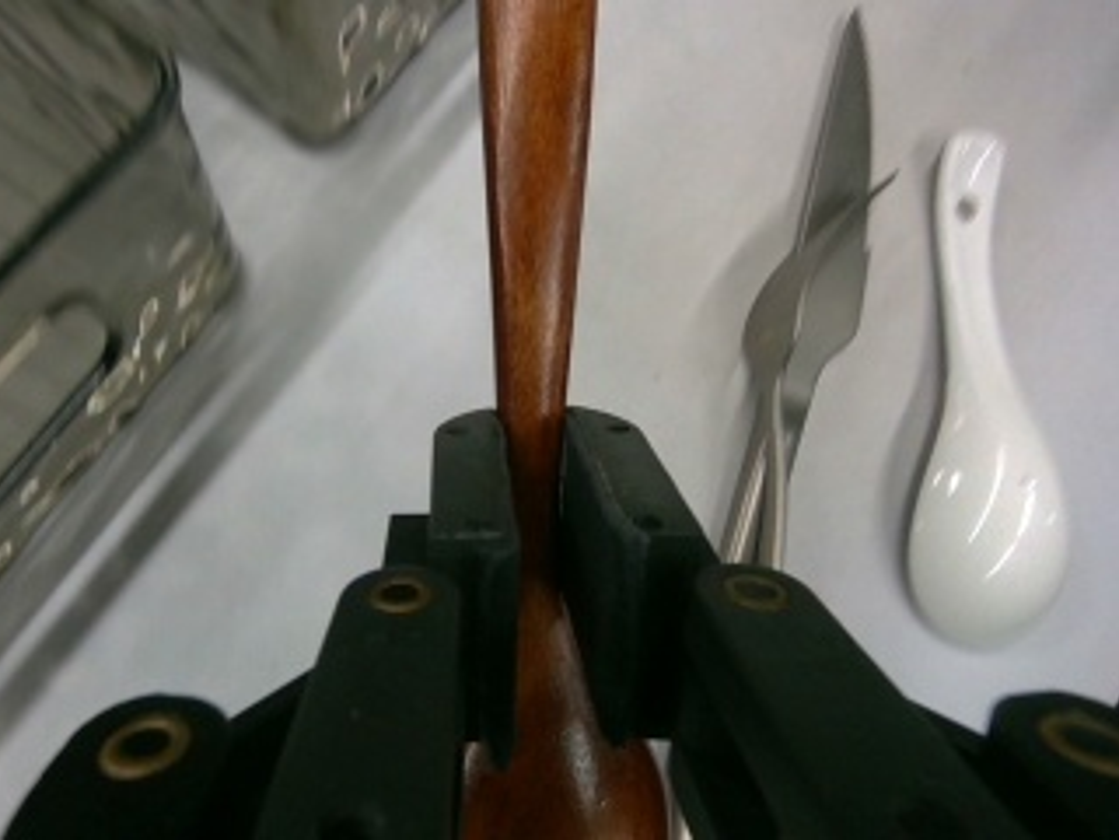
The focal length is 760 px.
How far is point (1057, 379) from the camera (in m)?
0.207
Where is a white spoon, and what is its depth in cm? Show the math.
Location: (984, 554)
Edge pixels: (987, 134), (987, 645)
Apparent span = 645 − 134 = 511 px
True span ≈ 13.7 cm
Distance = focal length × true span ÷ apparent span = 760 × 13.7 ÷ 511 = 20.4 cm
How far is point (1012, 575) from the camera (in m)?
0.189
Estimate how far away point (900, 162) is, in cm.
21.2
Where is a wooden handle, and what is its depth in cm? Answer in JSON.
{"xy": [578, 789], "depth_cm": 8.9}
